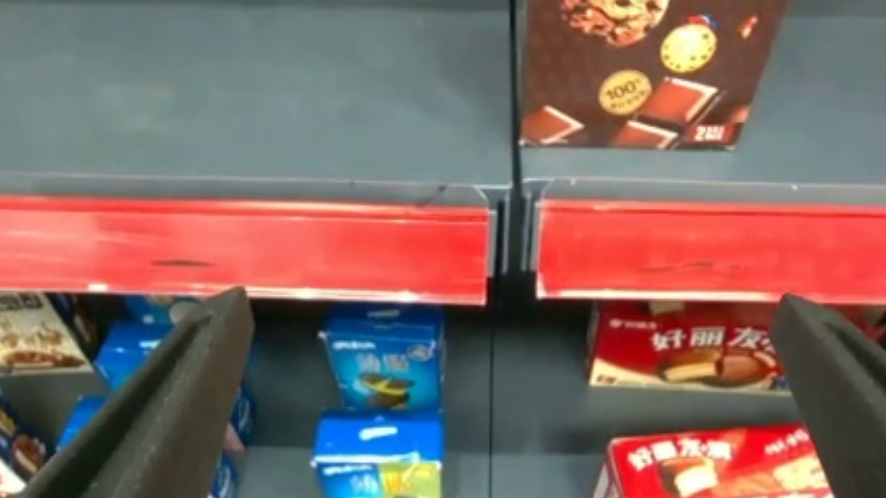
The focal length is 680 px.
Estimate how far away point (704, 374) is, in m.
0.701
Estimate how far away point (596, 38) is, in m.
0.249
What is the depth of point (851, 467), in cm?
10.1
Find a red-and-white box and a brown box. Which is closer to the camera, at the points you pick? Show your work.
Red-and-white box: at (704, 490), depth ≈ 53.7 cm
Brown box: at (648, 30), depth ≈ 24.5 cm
Depths: 24.5 < 53.7
Answer: brown box
